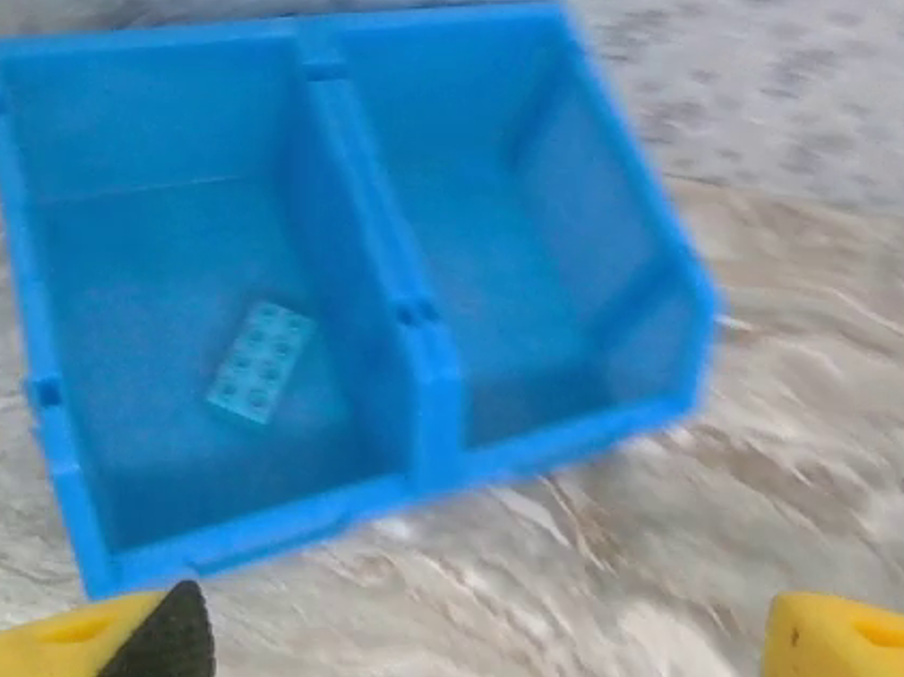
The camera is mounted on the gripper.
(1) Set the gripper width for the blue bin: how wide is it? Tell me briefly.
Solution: It measures about 298 millimeters.
